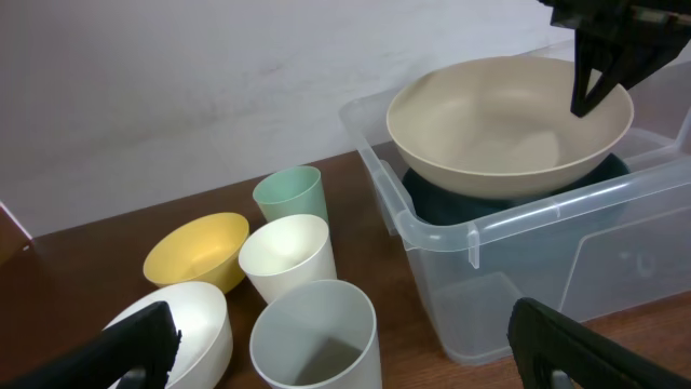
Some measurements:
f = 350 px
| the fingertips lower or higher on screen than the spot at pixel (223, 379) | Higher |
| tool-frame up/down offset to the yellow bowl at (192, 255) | Down: 18.3 cm |
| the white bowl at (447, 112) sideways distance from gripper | Right: 10.8 cm |
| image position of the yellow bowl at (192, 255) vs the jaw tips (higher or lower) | Higher |
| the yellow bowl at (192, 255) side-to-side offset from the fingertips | Left: 19.0 cm |
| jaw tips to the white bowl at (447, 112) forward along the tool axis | 30.5 cm |
